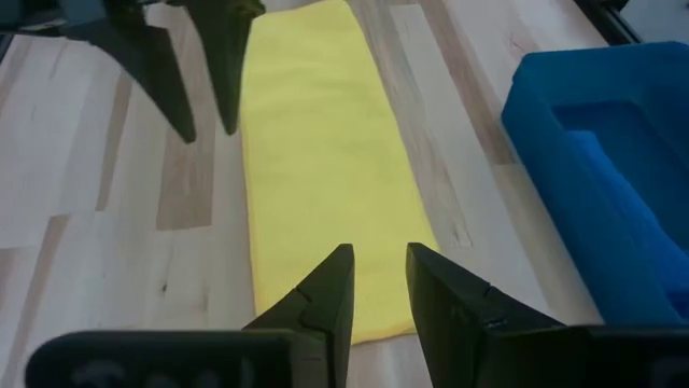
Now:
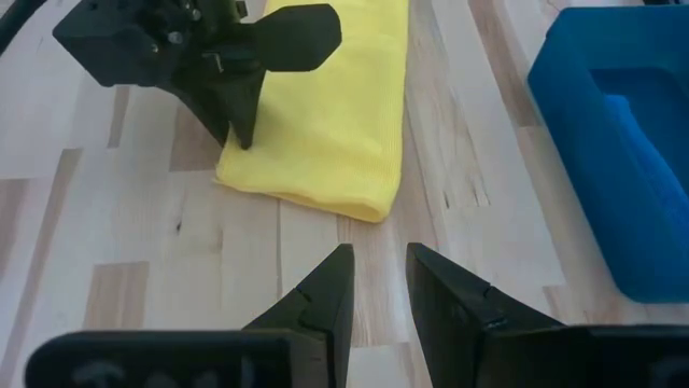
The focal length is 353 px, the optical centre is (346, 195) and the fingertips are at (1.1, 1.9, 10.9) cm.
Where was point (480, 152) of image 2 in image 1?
[460, 193]
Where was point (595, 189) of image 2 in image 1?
[573, 223]
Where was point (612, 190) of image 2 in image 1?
[587, 225]
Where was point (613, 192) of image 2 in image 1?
[588, 227]
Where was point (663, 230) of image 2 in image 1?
[639, 265]
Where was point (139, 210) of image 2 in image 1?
[125, 273]
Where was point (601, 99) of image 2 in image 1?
[565, 135]
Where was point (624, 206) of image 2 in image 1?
[601, 241]
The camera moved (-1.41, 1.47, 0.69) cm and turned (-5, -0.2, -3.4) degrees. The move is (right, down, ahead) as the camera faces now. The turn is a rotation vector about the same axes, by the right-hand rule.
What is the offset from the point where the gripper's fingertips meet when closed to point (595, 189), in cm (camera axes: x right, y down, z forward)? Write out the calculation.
In image 1: (573, 223)
Lens distortion: small, but the shift is too small to rely on once the turn is undone
Depth ≈ 28.5 cm
Right of the camera ≈ 20.4 cm
Down from the camera ≈ -0.5 cm
From the fingertips = (right, down, depth) - fingertips = (20.4, -0.5, 28.5) - (1.1, 1.9, 10.9) = (19.3, -2.4, 17.6) cm
Is that point where the fingertips would close? no
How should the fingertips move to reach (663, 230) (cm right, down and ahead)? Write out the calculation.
In image 1: (639, 265)
Lens distortion: small
Without the rotation = (639, 265) rotated by (5, 0.2, 3.4) degrees = (633, 251)
Shift in x = 633 - 663 = -30 px
Pixels from centre = 633 - 346 = 287 px
Depth = (focal length · move right - pixels from centre · move ahead) / shift = (353 · (-1.41) - 287 · 0.69) / (-30) = (-497.73 - 198.03) / (-30) = -695.76 / (-30) = 23.2 cm
Right of the camera ≈ 21.1 cm
Down from the camera ≈ 2.3 cm
From the fingertips = (right, down, depth) - fingertips = (21.1, 2.3, 23.2) - (1.1, 1.9, 10.9) = (20.0, 0.4, 12.3) cm
Is that point where the fingertips would close? no
